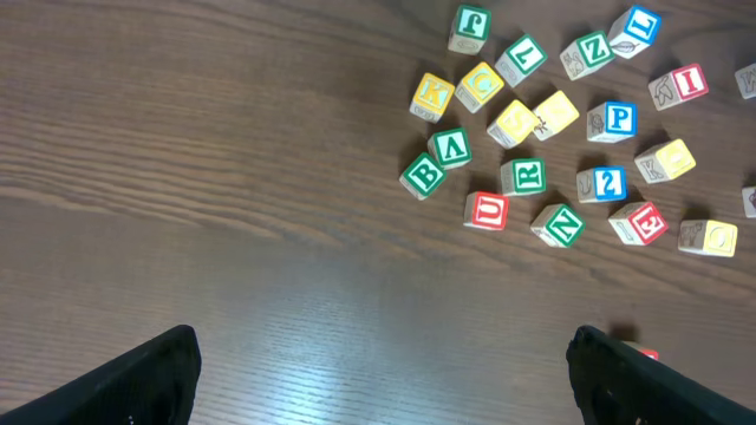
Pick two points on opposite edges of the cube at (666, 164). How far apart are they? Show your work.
Real size ≈ 3.3 cm
Edges: (657, 146), (673, 178)
Size in the image = sqrt((673 - 657)^2 + (178 - 146)^2) = 36 px
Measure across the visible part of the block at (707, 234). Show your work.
Real size ≈ 3.3 cm
Edges: (705, 255), (710, 220)
Size in the image = sqrt((710 - 705)^2 + (255 - 220)^2) = 35 px
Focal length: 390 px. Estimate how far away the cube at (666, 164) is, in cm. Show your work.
Distance from the camera = focal length * real size / size in the image = 390 * 3.3 / 36 = 35.8 cm
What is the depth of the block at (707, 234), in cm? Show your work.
Distance from the camera = focal length * real size / size in the image = 390 * 3.3 / 35 = 36.8 cm
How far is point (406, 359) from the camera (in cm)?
36.0
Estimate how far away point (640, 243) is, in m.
0.35
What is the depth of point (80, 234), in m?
0.35
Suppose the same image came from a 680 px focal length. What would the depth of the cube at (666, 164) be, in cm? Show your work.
Distance from the camera = focal length * real size / size in the image = 680 * 3.3 / 36 = 62.3 cm
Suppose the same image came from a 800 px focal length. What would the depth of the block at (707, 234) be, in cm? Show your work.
Distance from the camera = focal length * real size / size in the image = 800 * 3.3 / 35 = 75.4 cm
